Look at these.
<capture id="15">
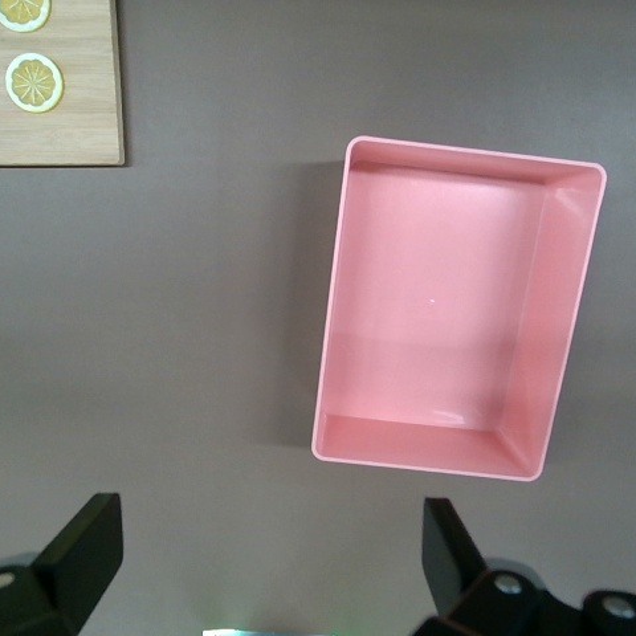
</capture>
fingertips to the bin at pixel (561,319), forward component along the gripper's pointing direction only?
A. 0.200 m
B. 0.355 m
B. 0.355 m

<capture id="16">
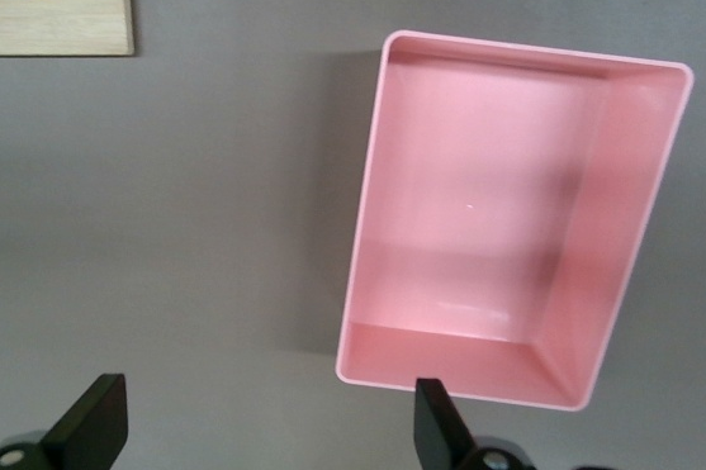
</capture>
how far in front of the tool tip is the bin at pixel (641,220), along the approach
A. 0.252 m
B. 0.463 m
A. 0.252 m

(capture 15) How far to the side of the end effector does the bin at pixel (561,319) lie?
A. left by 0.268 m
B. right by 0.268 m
B. right by 0.268 m

